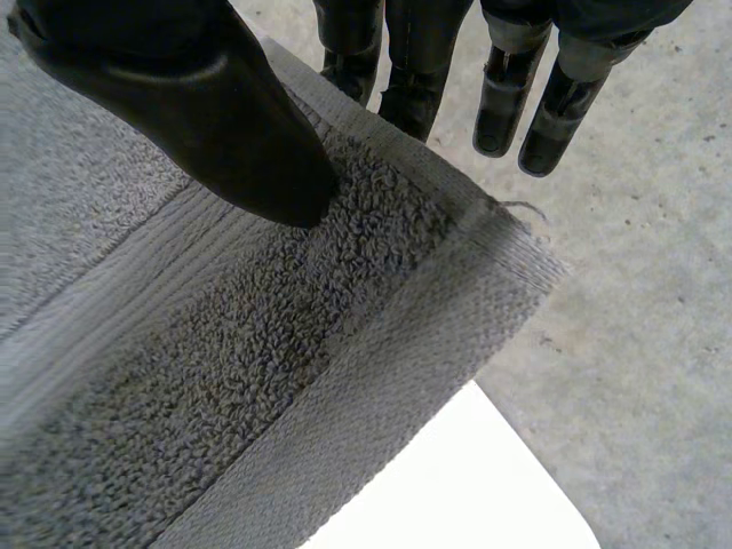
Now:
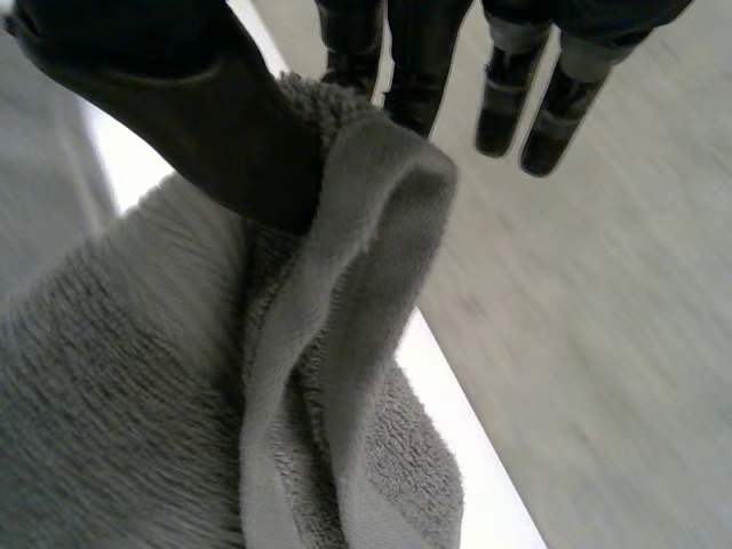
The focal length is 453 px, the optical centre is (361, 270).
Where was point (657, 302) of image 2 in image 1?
[602, 196]
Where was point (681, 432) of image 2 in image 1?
[641, 319]
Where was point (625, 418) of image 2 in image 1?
[588, 317]
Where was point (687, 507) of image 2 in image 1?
[656, 387]
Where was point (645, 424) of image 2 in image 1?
[608, 319]
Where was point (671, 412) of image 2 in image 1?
[630, 301]
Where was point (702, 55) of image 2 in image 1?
out of view
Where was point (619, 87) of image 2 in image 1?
out of view
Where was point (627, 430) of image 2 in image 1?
[592, 328]
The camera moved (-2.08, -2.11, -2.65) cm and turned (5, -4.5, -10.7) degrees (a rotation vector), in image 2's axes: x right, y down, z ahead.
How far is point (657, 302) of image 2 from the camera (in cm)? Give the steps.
In image 1: (602, 196)
Lens distortion: small
Corrected for the turn = (602, 196) rotated by (-5, 4.5, 10.7) degrees = (654, 284)
Parallax in y = 284 - 302 = -18 px
Pixels from centre = 284 - 270 = 14 px
Depth = (focal length * move down - pixels from centre * move ahead) / parallax = (453 * (-2.11) - 14 * (-2.65)) / (-18) = (-955.83 - (-37.1)) / (-18) = -918.73 / (-18) = 51.0 cm
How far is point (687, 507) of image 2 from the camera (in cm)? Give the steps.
In image 1: (656, 387)
Lens distortion: small
Corrected for the turn = (656, 387) rotated by (-5, 4.5, 10.7) degrees = (687, 500)
Parallax in y = 500 - 507 = -7 px, too small to triangulate
Estimated depth ~ 48.7 cm
